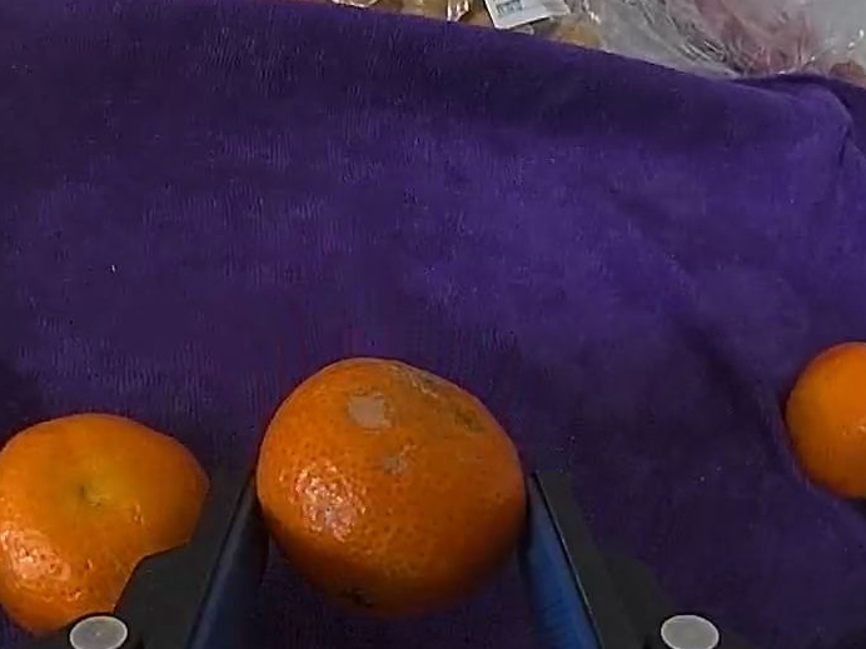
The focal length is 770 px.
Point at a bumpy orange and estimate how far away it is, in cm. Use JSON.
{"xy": [387, 477], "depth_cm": 9.8}
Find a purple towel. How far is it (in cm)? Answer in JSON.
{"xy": [115, 200], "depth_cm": 18.1}
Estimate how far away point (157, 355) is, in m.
0.157
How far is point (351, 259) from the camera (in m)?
0.190
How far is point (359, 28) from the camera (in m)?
0.209
